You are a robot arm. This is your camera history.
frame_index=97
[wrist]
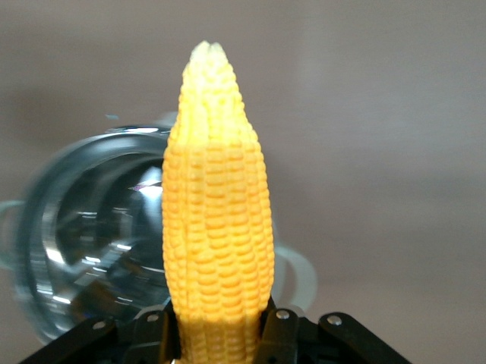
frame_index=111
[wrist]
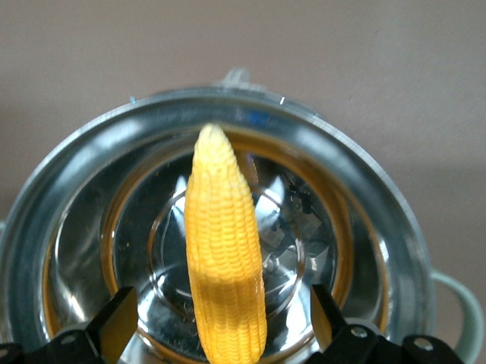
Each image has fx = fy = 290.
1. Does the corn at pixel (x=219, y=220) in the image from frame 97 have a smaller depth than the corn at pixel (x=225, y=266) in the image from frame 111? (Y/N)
Y
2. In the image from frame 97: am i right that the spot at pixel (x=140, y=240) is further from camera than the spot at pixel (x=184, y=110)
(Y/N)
Y
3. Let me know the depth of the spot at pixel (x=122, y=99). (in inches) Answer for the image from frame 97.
approximately 14.4 in
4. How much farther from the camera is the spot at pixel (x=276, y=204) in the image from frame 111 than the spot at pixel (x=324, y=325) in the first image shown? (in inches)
4.5 in
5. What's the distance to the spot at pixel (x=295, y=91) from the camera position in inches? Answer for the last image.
approximately 10.4 in
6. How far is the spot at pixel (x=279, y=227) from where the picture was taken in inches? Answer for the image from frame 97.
approximately 14.7 in
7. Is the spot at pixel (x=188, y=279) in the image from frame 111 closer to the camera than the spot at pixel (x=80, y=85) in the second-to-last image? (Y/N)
Y
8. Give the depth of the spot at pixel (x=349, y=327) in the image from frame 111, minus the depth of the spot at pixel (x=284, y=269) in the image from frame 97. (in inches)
-10.7 in
